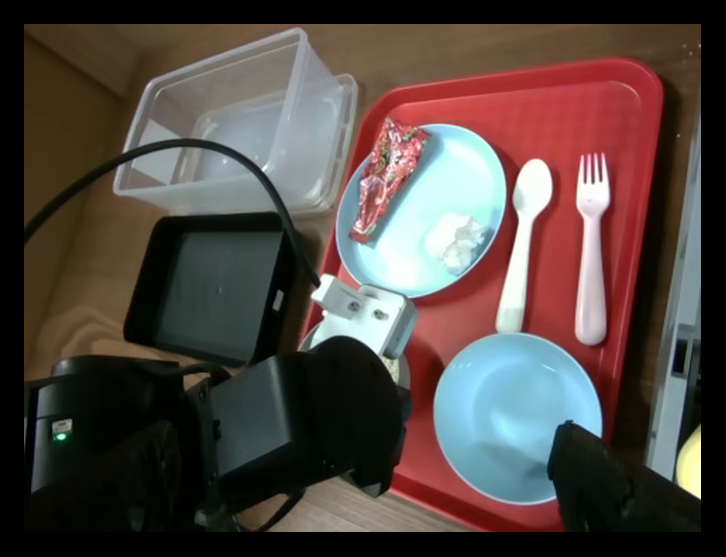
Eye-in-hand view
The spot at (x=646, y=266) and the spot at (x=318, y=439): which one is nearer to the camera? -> spot at (x=318, y=439)
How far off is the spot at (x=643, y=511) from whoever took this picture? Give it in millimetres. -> 64
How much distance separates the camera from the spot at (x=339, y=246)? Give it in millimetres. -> 487
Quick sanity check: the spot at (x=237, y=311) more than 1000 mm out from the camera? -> no
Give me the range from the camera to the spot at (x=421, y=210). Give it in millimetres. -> 467
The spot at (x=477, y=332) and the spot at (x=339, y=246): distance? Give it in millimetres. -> 172
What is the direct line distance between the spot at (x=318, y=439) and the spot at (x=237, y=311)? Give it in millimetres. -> 426
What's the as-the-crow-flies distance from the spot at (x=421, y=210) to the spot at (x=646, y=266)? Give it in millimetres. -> 207
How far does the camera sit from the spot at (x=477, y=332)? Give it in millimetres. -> 403
